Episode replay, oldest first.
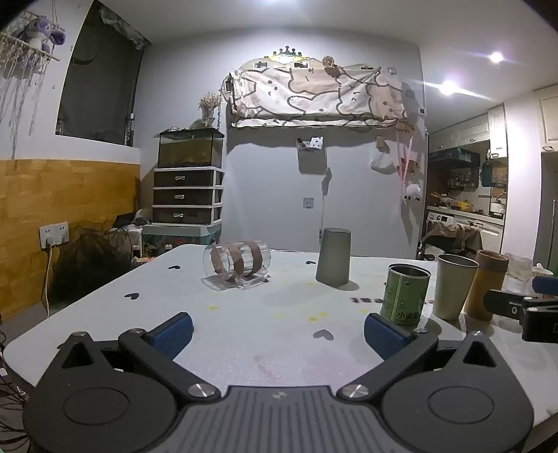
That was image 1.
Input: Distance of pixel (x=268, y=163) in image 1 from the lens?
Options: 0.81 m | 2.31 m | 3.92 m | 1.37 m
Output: 1.37 m
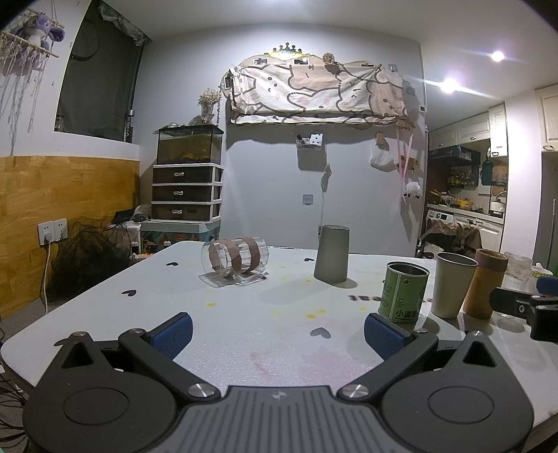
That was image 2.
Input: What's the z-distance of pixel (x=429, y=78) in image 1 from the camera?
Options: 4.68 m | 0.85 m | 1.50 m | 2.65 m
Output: 1.50 m
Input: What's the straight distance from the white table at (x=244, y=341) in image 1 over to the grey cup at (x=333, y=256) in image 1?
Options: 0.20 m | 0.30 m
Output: 0.30 m
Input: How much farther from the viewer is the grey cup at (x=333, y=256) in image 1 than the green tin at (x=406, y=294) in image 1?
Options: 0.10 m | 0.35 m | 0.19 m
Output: 0.19 m
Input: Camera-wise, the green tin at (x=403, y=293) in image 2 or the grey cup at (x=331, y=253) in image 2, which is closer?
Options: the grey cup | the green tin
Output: the green tin
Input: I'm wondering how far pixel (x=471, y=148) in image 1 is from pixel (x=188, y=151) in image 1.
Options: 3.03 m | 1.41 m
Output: 3.03 m
